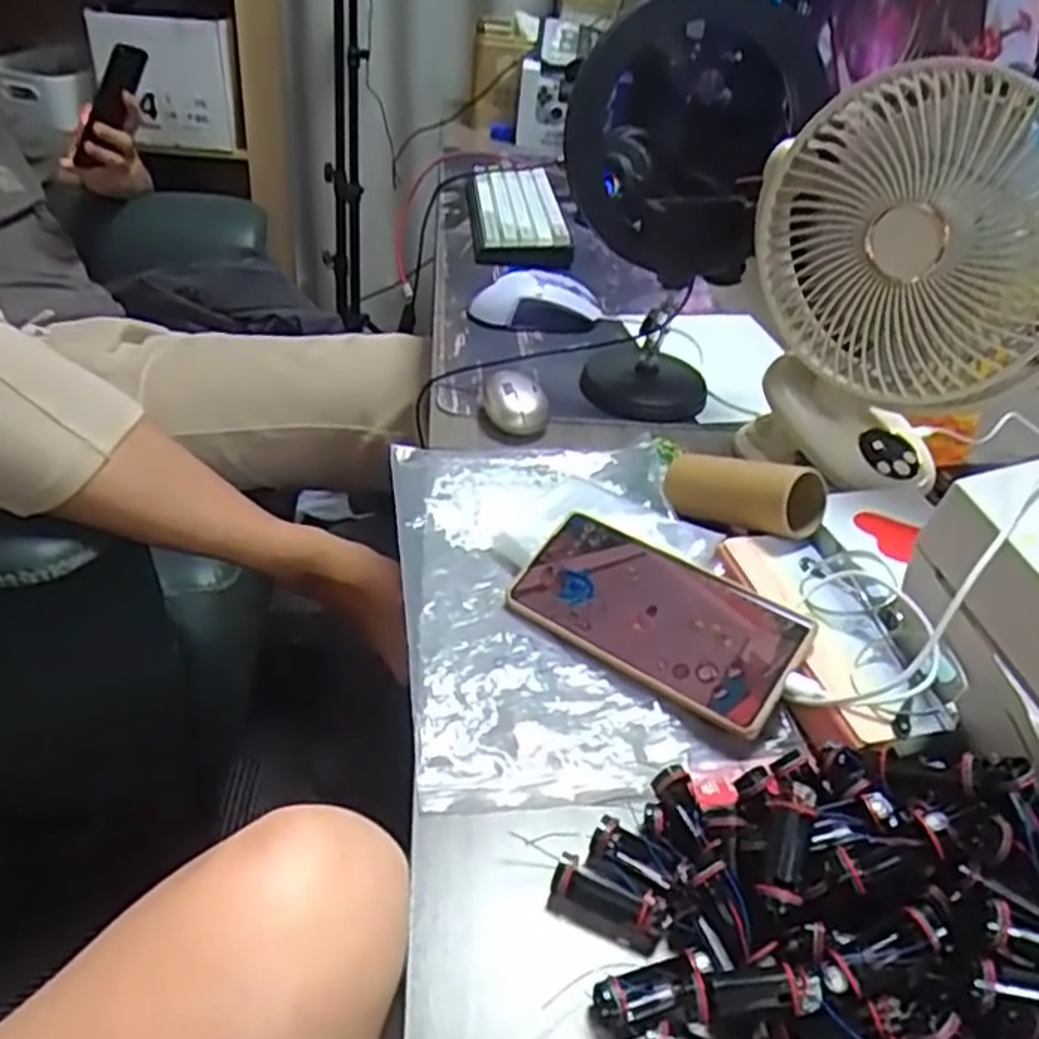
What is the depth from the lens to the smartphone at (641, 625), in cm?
48.7
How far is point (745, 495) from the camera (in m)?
0.55
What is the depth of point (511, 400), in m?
0.66
